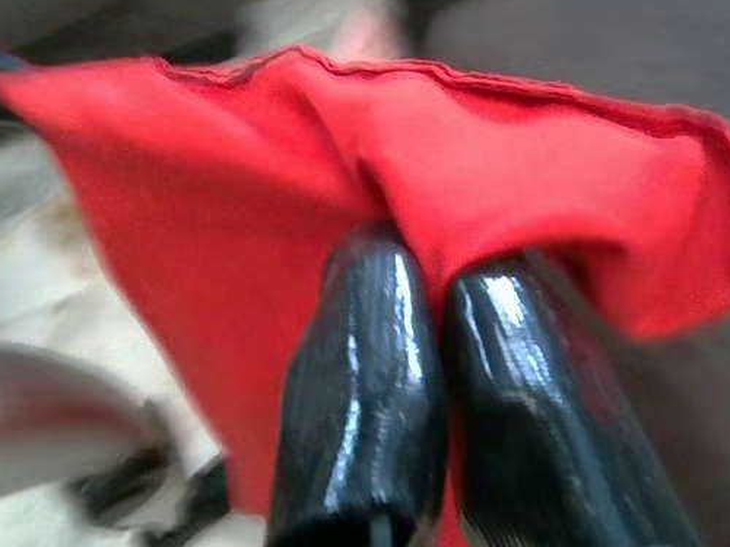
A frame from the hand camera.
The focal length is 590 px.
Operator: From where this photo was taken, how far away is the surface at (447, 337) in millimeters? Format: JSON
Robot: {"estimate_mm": 64}
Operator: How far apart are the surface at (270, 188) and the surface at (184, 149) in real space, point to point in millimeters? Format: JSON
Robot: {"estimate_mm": 20}
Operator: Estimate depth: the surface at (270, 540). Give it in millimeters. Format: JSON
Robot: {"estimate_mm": 64}
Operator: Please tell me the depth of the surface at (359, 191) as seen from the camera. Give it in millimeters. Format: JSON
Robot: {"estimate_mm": 95}
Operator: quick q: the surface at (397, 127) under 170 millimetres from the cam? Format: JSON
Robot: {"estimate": true}
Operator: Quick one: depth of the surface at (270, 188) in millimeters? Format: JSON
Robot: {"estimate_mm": 105}
